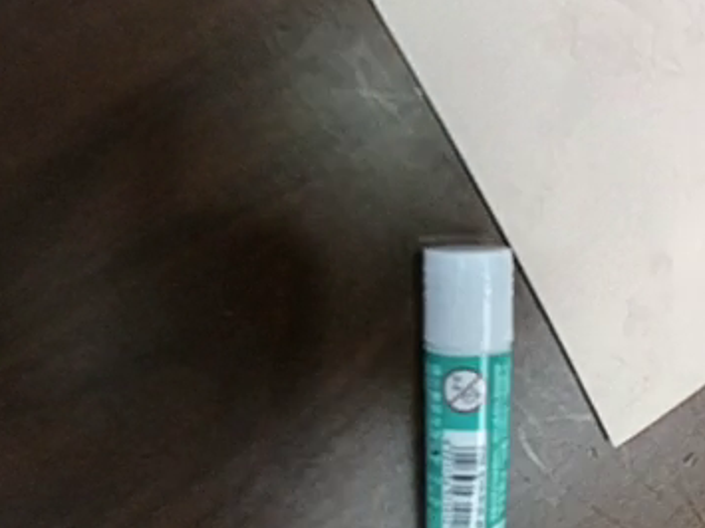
How far off is the stick seen at (467,441) from whoever took this picture? In meters, please. Answer: 0.145 metres
what is distance of the surface at (277,513) to the camera
In meters, please. Answer: 0.161 metres
So how far away from us is the surface at (201,257) in this picture? In meters, please. Answer: 0.154 metres
What is the distance between the camera and the surface at (584,433)? In meters, please. Answer: 0.163 metres
What distance is the surface at (390,56) from the camera at? In meters, please. Answer: 0.151 metres
What's the distance from my viewpoint to the surface at (547,316)? In meters, please. Answer: 0.159 metres
